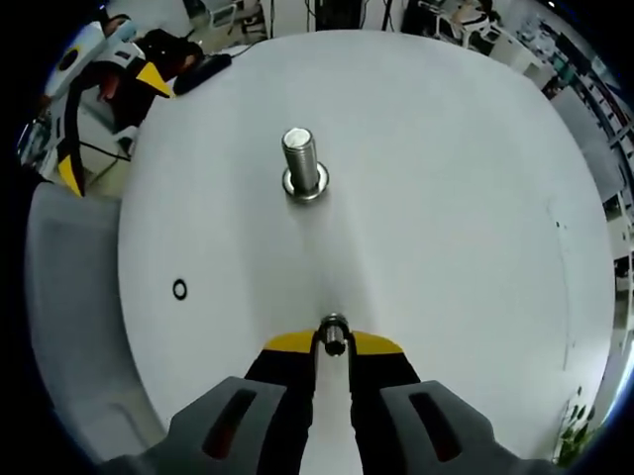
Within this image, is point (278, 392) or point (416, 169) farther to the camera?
point (416, 169)

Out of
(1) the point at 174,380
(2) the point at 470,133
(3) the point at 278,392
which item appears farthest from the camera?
(2) the point at 470,133

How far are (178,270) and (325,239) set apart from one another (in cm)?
13.6

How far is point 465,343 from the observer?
5.39 inches

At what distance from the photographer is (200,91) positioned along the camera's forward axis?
0.217 meters

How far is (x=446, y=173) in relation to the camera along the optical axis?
6.81 inches

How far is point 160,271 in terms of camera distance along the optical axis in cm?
15.8

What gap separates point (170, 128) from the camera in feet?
0.661

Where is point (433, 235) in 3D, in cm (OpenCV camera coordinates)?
(9.2, -0.5, 15.9)

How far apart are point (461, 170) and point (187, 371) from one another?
1.087 ft

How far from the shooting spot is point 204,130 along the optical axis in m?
0.194

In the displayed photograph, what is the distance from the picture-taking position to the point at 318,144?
7.15 inches

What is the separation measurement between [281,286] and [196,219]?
102mm

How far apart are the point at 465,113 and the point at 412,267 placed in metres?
0.232

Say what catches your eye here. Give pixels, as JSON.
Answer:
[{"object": "small bolt", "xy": [333, 335]}]

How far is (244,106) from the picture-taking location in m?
0.200

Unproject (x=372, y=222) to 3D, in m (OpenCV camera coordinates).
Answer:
(0.039, -0.015, 0.163)

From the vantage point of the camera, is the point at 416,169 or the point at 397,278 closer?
the point at 397,278
